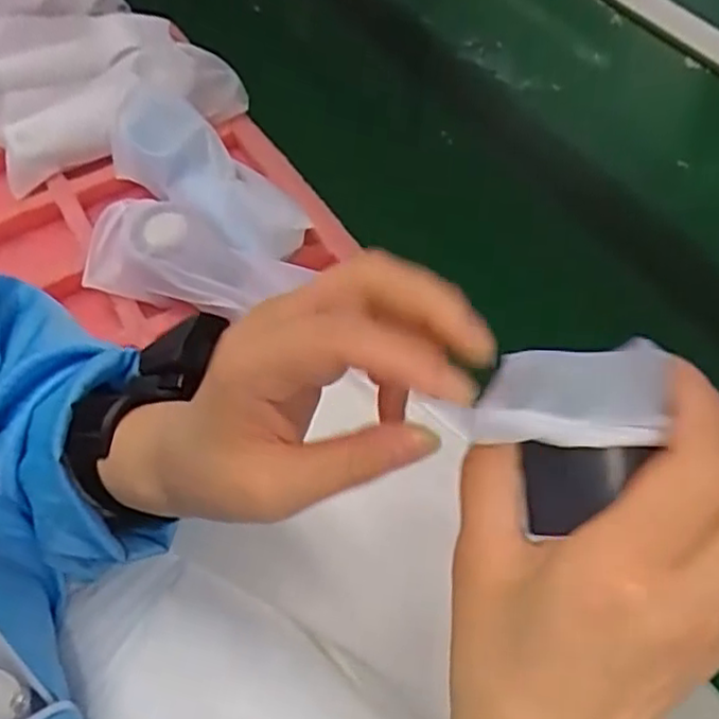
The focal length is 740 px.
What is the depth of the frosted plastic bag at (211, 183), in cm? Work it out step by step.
Endpoints: (116, 116), (305, 232)
Real span ≈ 15.8 cm
Span in the image = √((305 − 116)² + (232 − 116)²) = 222 px
Distance = focal length × real span / span in the image = 740 × 15.8 / 222 = 52.7 cm
